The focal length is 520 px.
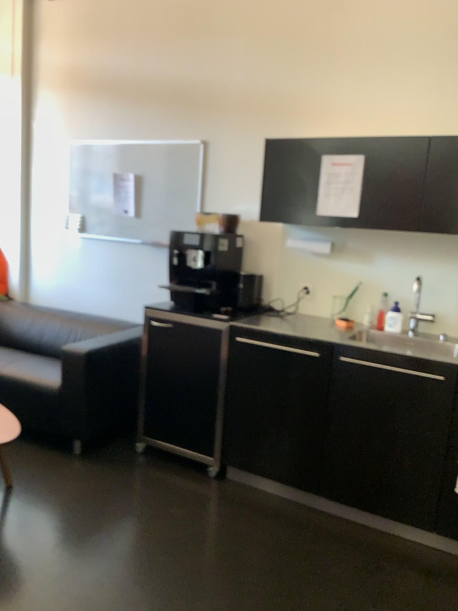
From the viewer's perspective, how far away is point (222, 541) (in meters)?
2.30

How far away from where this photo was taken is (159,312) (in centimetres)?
297

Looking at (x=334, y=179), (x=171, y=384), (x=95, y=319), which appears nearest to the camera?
(x=334, y=179)

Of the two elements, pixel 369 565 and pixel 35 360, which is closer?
pixel 369 565

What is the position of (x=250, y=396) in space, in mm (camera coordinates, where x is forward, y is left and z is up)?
(2699, -107, -483)

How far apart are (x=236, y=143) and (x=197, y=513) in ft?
7.10

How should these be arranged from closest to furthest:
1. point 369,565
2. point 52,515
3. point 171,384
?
point 369,565 → point 52,515 → point 171,384

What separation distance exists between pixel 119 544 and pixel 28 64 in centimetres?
357

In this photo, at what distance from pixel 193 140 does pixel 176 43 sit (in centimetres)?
65

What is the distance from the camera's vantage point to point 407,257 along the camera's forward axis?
2828mm

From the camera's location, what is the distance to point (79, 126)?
3842 millimetres

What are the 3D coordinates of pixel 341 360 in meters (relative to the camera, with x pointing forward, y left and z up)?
(2.44, -0.52, -0.27)

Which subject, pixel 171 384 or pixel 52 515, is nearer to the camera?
pixel 52 515

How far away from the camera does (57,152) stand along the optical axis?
3.98m

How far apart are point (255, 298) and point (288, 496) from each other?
1.19 m

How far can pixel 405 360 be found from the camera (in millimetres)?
2289

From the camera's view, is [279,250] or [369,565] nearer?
[369,565]

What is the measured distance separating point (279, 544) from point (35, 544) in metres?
1.06

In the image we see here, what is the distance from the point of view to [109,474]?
2818 mm

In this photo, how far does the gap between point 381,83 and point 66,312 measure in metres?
2.81

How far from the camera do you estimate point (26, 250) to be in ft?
13.9

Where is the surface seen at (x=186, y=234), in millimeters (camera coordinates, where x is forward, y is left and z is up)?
(3129, 266, 423)

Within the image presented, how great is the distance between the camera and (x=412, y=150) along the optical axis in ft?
7.98
